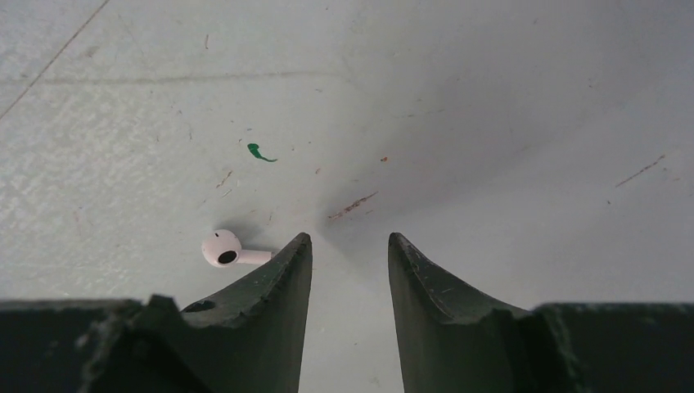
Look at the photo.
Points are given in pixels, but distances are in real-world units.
Query: How far is point (439, 354) to point (604, 84)?
Result: 149 millimeters
Query: Tell me the distance from the camera to point (571, 268).
Result: 197 millimeters
Query: Give an estimate of the distance between point (155, 73) and point (523, 225).
Result: 176 millimeters
Query: I'm trying to tell which is farther from the camera, point (439, 354) or point (155, 73).
Result: Point (155, 73)
Query: Point (233, 110) and point (523, 225): which is further from the camera?
Result: Point (523, 225)
